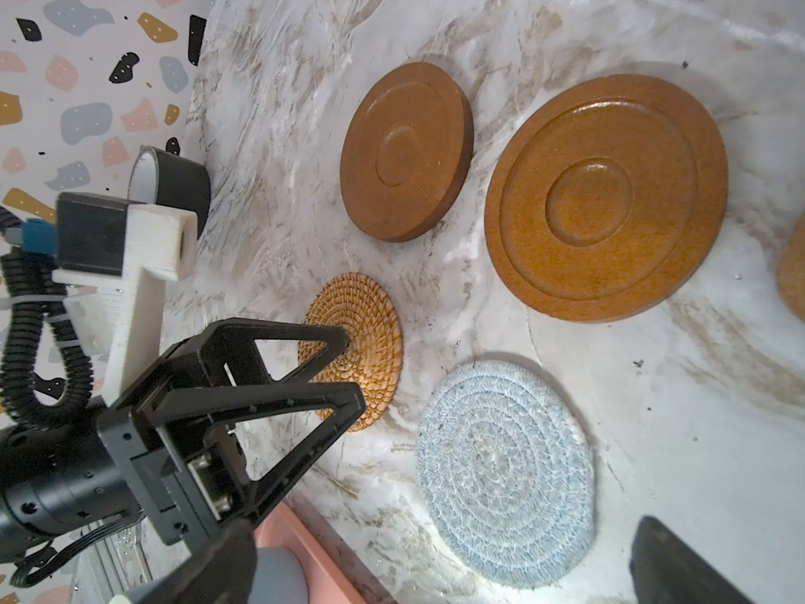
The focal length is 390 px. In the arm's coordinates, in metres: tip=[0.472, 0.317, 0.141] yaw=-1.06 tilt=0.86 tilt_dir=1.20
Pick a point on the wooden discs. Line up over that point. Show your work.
Wooden discs: at (407, 151)
Going straight down, the gripper lands at: (578, 462)
Error right in the picture ≈ -0.098 m
Error up in the picture ≈ 0.177 m
Picture right, in the arm's axes = (cos(yaw), sin(yaw)) = (cos(-1.06), sin(-1.06)) = (0.489, -0.872)
Picture up, in the arm's axes = (-sin(yaw), cos(yaw)) = (0.872, 0.489)
Move = error right × picture right + error up × picture up = -0.098 × (0.489, -0.872) + 0.177 × (0.872, 0.489) = (0.106, 0.172) m
Goal = tip + move = (0.472, 0.317) + (0.106, 0.172) = (0.578, 0.489) m
Distance to move = √(0.106² + 0.172²) = 0.202 m
Lined up already (within 0.02 m)? 0.202 ≥ 0.02, so no
